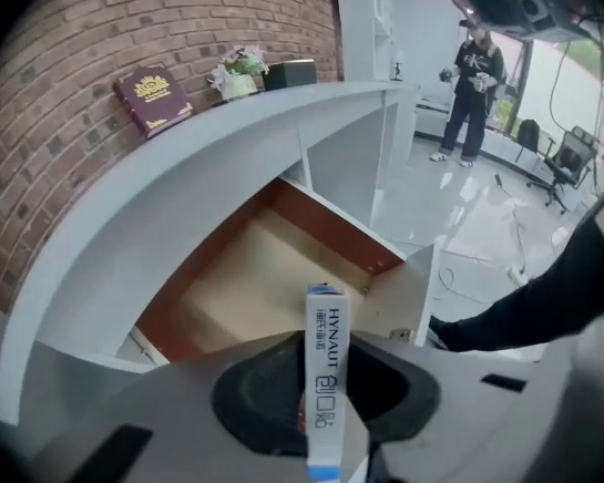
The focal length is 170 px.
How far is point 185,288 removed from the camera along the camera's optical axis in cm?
25.6

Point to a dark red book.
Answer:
(155, 99)

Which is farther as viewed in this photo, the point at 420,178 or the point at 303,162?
the point at 420,178

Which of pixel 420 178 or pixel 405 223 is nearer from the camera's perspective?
pixel 405 223

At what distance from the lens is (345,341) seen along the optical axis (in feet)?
0.269

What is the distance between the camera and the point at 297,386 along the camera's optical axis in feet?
0.256

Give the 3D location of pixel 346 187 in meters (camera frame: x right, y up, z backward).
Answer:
(0.223, 0.277, -0.811)

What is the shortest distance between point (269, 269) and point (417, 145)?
8.048 feet

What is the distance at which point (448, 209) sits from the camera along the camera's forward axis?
95.7 cm

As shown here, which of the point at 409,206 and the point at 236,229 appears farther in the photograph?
the point at 409,206

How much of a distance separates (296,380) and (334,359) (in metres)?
0.025

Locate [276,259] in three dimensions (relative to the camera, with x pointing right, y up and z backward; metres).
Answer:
(-0.046, -0.032, -0.296)

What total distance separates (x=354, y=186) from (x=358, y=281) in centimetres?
61.7

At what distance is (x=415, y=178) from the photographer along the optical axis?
1.225 m

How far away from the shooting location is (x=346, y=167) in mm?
730

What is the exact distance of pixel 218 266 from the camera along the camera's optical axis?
281mm

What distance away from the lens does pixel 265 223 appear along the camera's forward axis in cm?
32.0

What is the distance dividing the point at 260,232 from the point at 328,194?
26.53 inches
